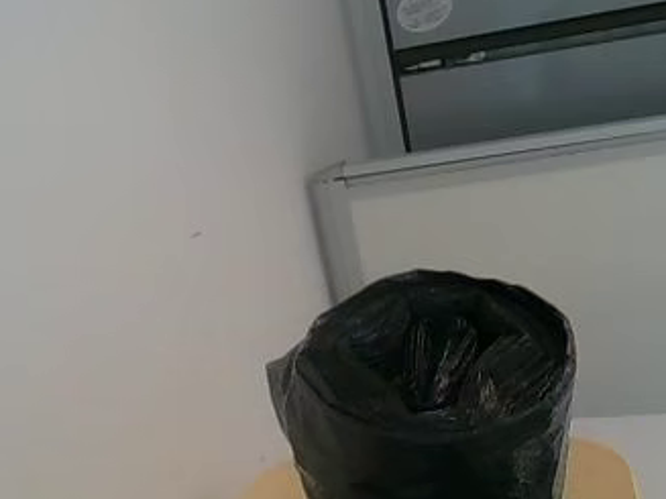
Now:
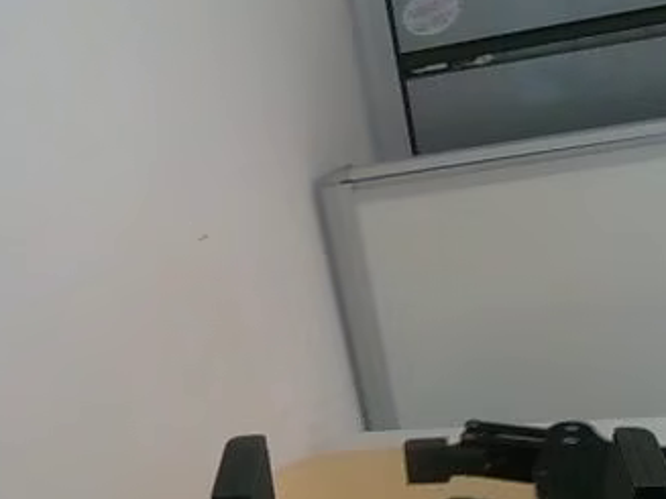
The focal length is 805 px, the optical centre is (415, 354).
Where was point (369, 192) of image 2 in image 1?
[363, 189]
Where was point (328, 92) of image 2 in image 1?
[321, 89]
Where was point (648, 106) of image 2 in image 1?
[641, 104]
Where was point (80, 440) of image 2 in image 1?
[72, 438]
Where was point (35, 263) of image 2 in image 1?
[26, 260]
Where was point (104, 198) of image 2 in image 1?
[96, 195]
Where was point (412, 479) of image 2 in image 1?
moved
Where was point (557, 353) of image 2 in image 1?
hidden
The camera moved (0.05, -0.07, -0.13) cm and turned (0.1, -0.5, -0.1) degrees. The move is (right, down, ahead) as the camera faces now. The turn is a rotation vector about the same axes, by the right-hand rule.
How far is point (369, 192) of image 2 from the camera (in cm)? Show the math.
Match in image 1: (363, 189)
Lens distortion: small
Without the rotation = (363, 189) rotated by (-0.1, 0.5, 0.1) degrees = (370, 190)
Shift in y = 190 − 192 = -2 px, too small to triangulate
Estimated depth ≈ 74.3 cm
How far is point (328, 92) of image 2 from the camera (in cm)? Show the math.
Match in image 1: (321, 89)
Lens distortion: small
Without the rotation = (321, 89) rotated by (-0.1, 0.5, 0.1) degrees = (329, 91)
Shift in x = 329 − 328 = 1 px, too small to triangulate
Estimated depth ≈ 80.9 cm
